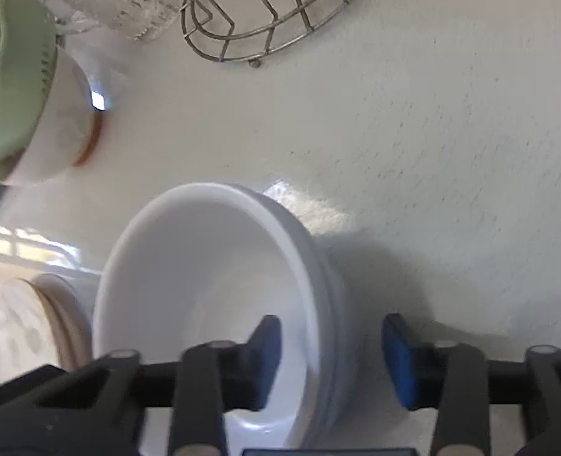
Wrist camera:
The depth of the surface at (495,204) is 153 millimeters.
The distance from the camera to the surface at (428,303) is 162 millimeters.
Between the surface at (113,365) and the surface at (517,260), the one lying at greater depth is the surface at (517,260).
Straight-line distance, the surface at (518,316) to the surface at (113,365): 131 millimeters.
A string stretched from the surface at (5,25) to the surface at (517,260) would measure 310 millimeters.
